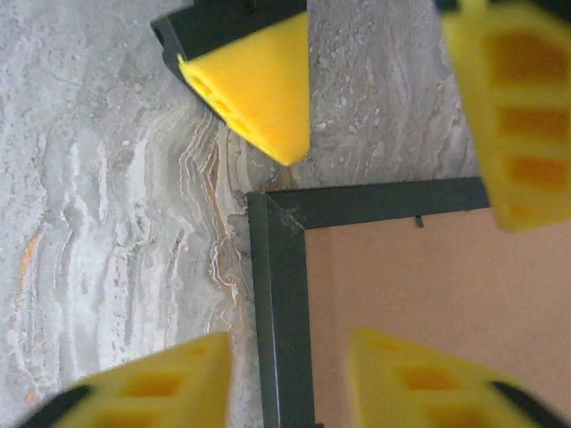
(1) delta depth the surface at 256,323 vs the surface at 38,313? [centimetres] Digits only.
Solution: 3.6
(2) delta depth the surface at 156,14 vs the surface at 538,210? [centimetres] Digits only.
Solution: 7.8
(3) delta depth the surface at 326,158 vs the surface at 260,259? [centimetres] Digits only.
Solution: 2.6
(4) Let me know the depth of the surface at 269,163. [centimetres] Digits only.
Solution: 17.5
